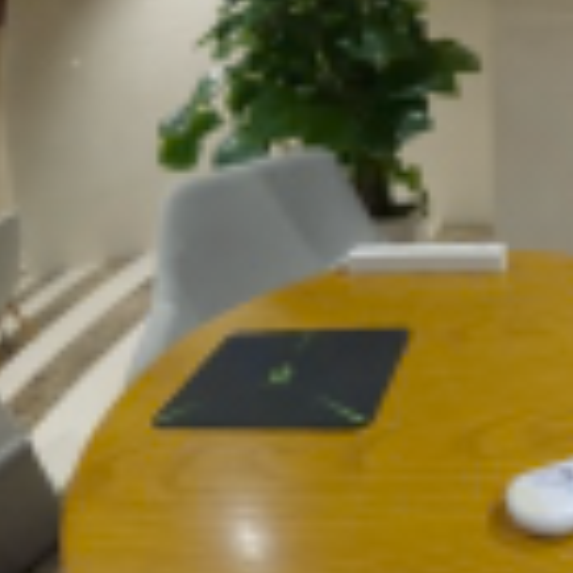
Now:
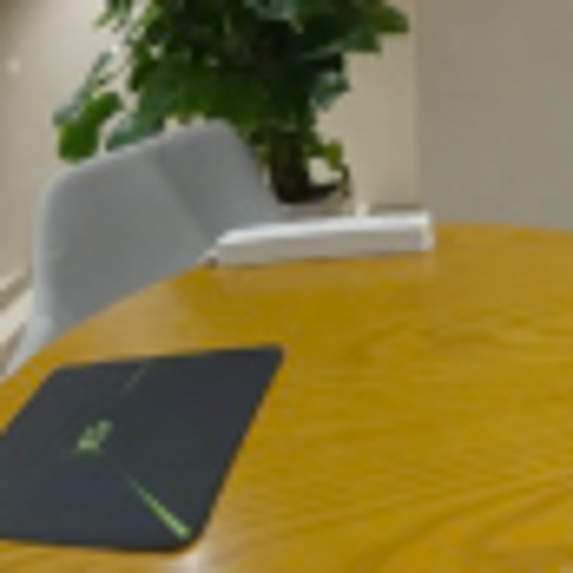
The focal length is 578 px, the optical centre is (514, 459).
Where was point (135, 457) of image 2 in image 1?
[316, 386]
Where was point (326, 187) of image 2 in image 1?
[405, 207]
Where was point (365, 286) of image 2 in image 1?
[460, 294]
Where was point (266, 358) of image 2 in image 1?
[400, 335]
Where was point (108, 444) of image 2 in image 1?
[293, 379]
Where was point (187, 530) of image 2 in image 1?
[363, 420]
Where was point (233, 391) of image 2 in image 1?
[380, 353]
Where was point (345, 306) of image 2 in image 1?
[448, 306]
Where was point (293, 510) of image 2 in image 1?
[427, 412]
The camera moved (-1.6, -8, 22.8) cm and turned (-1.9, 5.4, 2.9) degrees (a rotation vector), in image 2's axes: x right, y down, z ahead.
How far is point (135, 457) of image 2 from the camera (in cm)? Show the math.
Match in image 1: (316, 386)
Lens distortion: too large to triangulate
Depth by eye ~ 30.3 cm
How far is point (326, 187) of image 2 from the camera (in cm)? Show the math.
Match in image 1: (405, 207)
Lens distortion: too large to triangulate
Depth by eye ~ 172.4 cm
